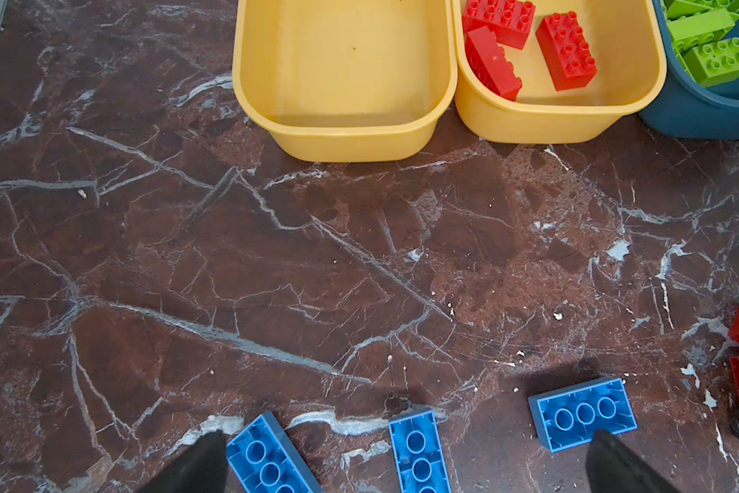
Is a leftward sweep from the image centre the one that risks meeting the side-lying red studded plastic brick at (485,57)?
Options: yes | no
no

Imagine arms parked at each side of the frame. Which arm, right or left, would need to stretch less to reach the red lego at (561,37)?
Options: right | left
right

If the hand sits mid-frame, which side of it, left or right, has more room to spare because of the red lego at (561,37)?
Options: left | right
left

